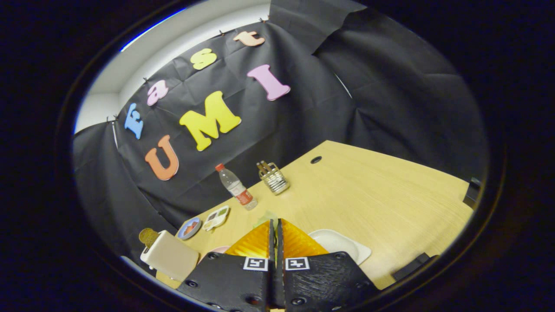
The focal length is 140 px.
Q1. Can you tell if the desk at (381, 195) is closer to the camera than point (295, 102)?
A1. yes

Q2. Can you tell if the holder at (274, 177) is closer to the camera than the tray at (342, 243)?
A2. no

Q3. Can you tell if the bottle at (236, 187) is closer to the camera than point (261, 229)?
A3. no

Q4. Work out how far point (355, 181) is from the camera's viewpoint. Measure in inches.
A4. 13.1

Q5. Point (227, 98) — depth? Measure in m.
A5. 0.759

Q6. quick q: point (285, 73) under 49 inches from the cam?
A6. yes

